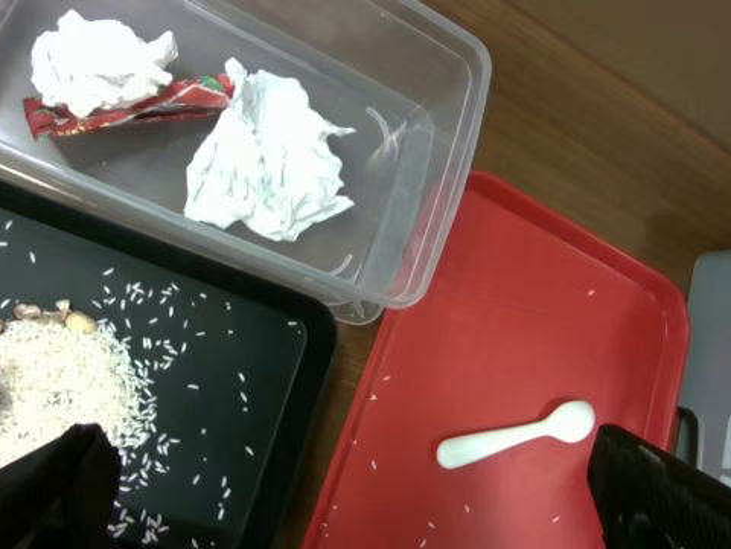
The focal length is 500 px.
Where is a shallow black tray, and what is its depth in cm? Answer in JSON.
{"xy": [267, 340], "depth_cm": 34.6}
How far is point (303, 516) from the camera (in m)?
0.338
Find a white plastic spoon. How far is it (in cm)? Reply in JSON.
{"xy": [568, 426], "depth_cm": 41.4}
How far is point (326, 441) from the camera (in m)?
0.351
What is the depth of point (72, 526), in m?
0.083
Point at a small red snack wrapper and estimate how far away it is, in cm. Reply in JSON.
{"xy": [195, 98], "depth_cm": 32.5}
